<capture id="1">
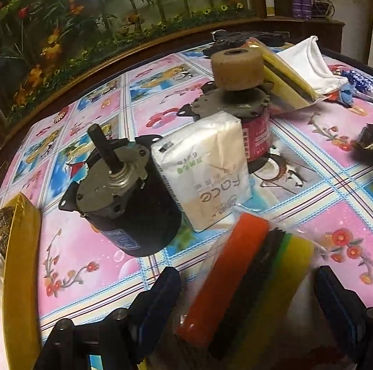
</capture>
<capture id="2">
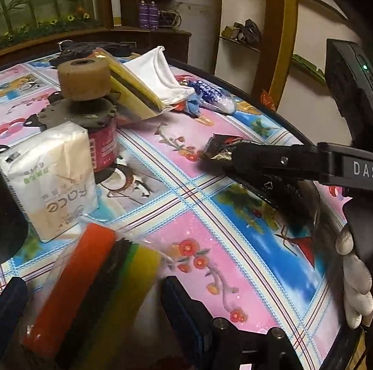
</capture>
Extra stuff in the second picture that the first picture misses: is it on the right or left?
right
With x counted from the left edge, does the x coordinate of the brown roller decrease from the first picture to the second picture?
yes
